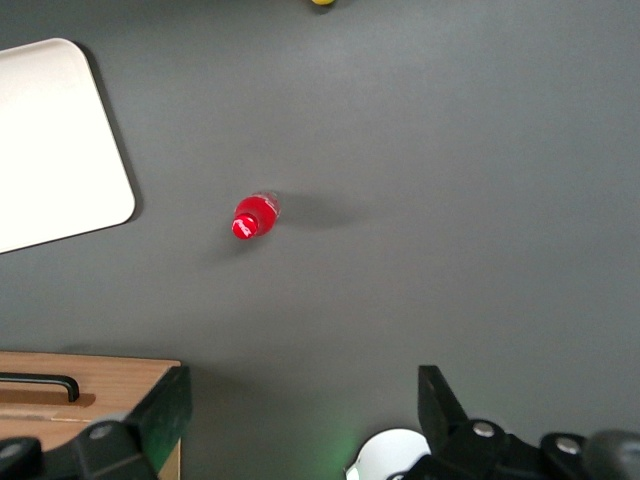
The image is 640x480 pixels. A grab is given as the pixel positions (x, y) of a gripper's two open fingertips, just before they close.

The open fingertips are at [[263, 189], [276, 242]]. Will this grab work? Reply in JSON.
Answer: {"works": false, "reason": "misses"}

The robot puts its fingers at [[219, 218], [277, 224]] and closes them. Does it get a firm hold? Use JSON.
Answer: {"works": true}

